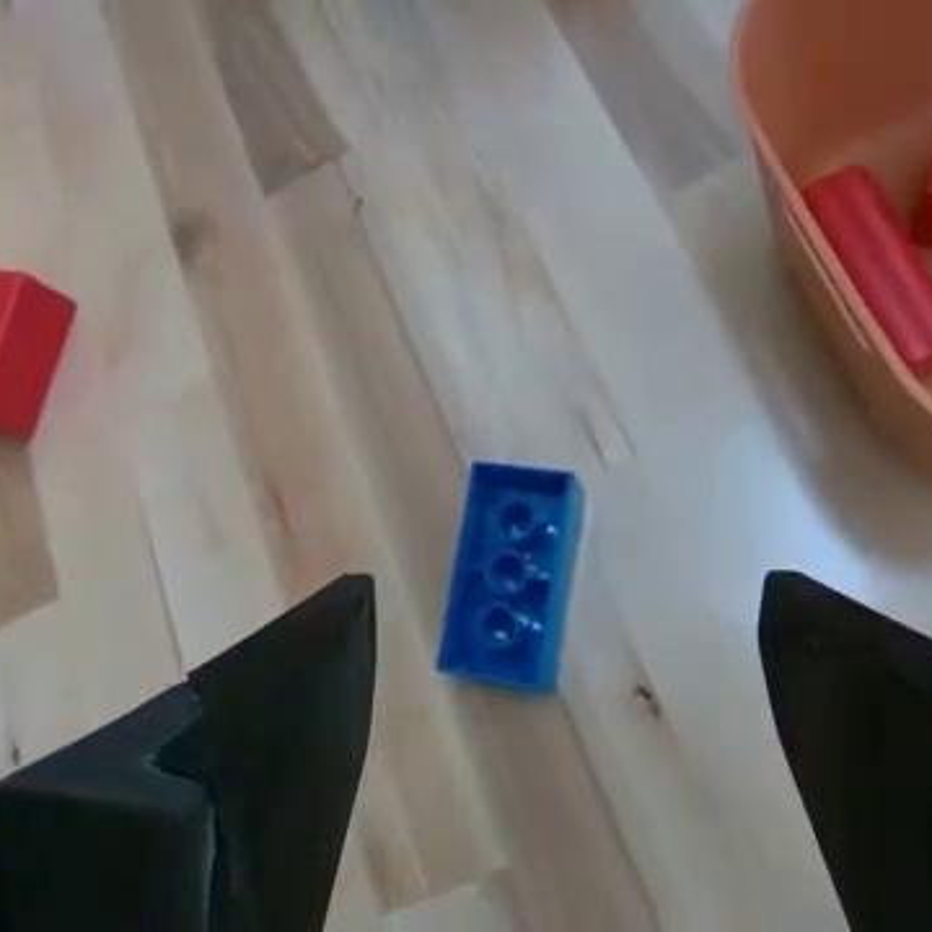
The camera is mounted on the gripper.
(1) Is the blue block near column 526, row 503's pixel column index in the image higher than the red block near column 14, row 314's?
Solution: yes
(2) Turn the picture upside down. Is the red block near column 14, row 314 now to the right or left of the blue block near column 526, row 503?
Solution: right
